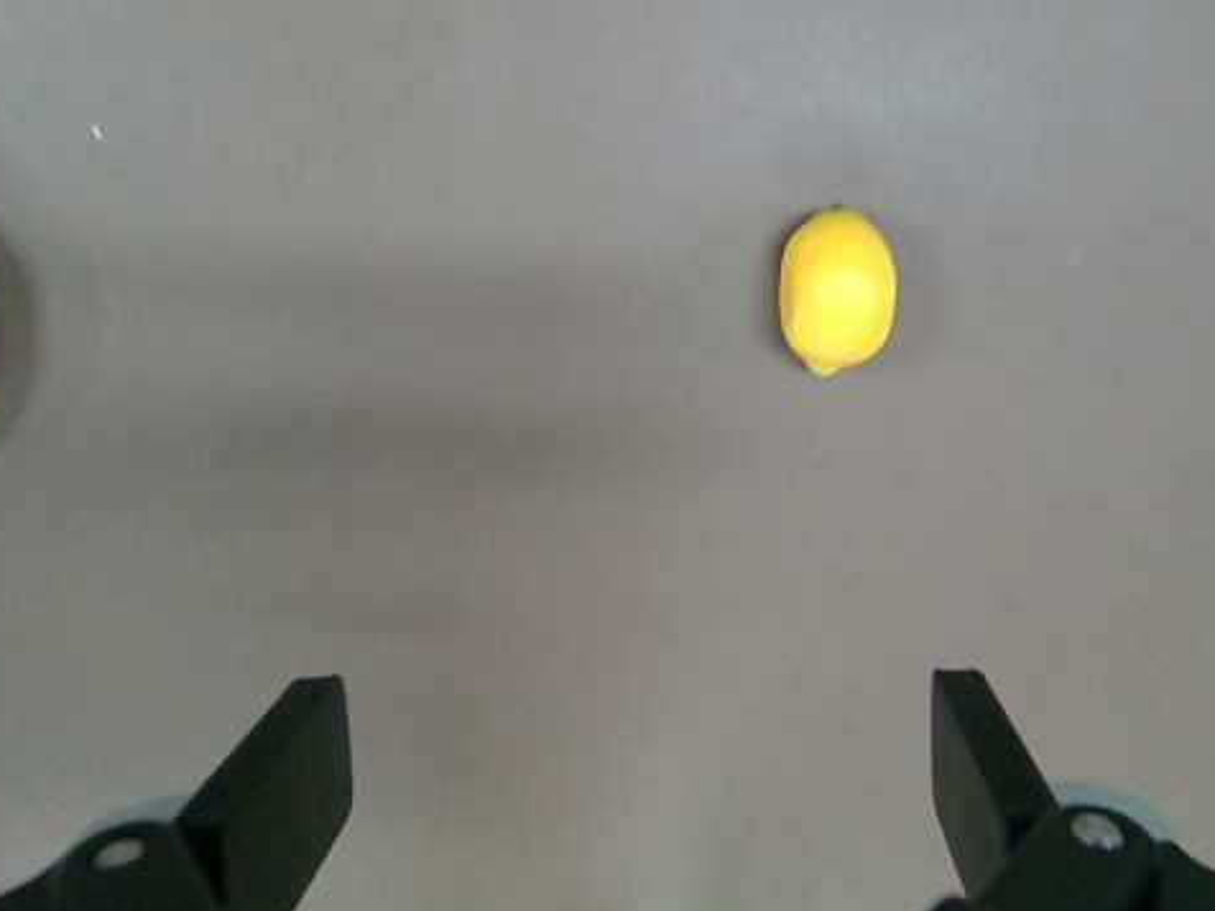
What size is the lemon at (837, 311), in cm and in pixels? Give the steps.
Real span ~ 8.7 cm
Endpoints: (837, 207), (837, 371)
Span in the image = 371 - 207 = 164 px
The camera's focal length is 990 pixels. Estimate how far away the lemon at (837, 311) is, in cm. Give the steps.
Distance = focal length * real span / span in the image = 990 * 8.7 / 164 = 52.5 cm
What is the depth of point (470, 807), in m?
0.624
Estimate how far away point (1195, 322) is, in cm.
58.0
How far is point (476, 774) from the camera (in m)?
0.620
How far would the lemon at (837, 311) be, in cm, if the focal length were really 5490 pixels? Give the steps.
Distance = focal length * real span / span in the image = 5490 * 8.7 / 164 = 291.2 cm
